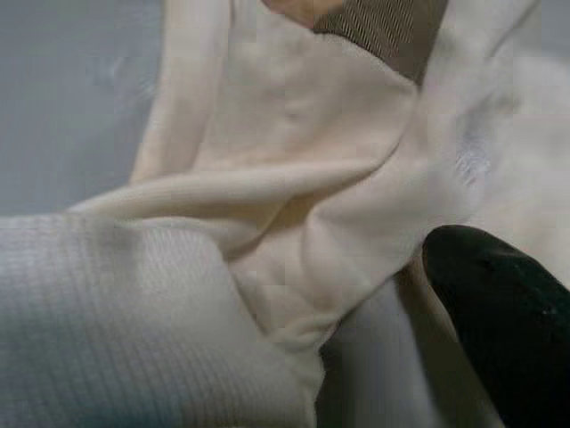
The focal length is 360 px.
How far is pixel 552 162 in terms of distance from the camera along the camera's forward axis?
11.5 centimetres

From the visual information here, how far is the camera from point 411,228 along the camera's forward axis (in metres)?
0.101

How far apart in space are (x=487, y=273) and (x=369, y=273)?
3.1 centimetres

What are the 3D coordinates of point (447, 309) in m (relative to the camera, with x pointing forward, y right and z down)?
(0.086, 0.039, 0.024)

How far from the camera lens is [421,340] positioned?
0.316ft

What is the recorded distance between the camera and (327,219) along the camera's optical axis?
0.324ft

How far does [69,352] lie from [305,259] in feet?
0.190

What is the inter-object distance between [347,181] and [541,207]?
0.059 meters

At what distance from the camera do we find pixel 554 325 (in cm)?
6.1

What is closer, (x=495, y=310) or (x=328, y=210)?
(x=495, y=310)

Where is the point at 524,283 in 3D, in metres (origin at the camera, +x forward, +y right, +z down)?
(0.067, 0.045, 0.014)

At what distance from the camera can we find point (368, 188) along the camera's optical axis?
0.099 m

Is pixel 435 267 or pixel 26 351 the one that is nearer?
pixel 26 351

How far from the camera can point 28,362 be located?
55 millimetres

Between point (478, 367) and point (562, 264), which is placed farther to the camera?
point (562, 264)

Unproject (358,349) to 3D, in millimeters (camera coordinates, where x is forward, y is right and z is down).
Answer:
(94, 20, 37)

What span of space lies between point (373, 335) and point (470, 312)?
2.8cm

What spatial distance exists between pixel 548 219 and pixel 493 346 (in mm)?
57

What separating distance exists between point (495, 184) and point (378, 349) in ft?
0.210

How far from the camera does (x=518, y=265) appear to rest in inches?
2.78

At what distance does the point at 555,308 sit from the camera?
0.062 metres
